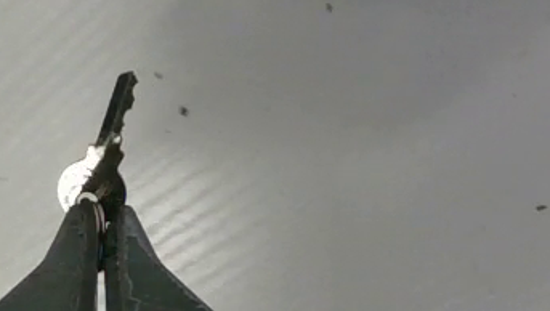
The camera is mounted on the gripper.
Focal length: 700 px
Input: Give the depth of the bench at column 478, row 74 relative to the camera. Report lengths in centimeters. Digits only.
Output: 20.2
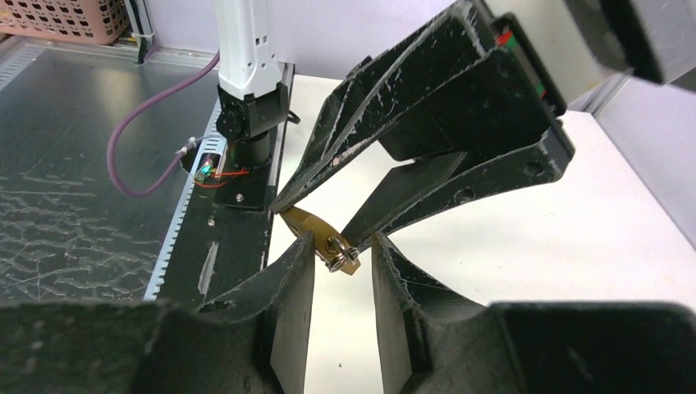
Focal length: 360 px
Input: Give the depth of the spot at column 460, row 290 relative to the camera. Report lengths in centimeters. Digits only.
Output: 47.5
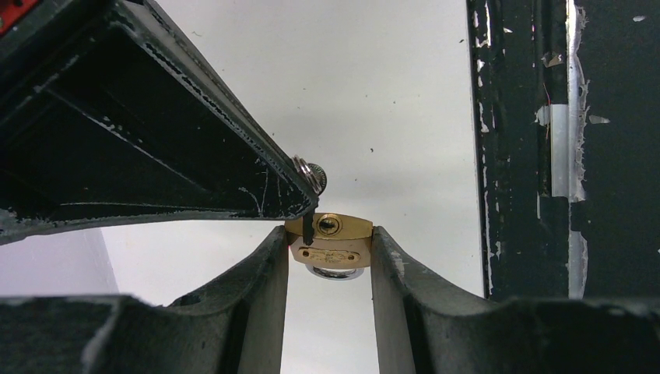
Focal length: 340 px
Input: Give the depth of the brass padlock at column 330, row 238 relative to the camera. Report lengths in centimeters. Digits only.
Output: 13.7
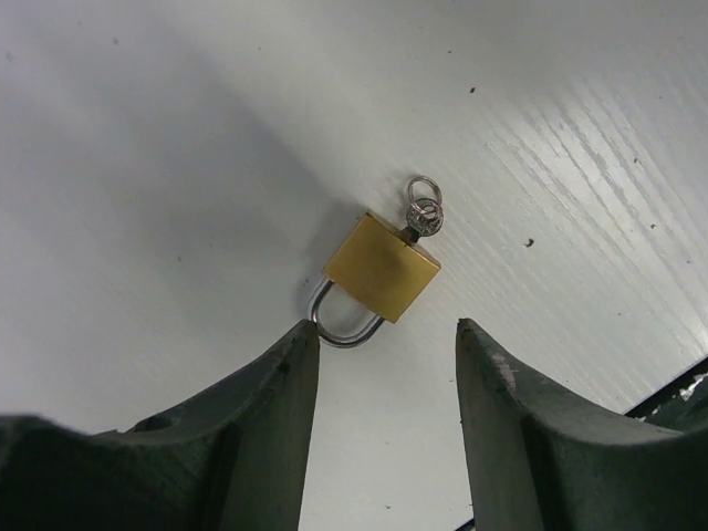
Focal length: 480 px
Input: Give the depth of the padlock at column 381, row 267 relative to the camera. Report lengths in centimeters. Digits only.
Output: 18.6
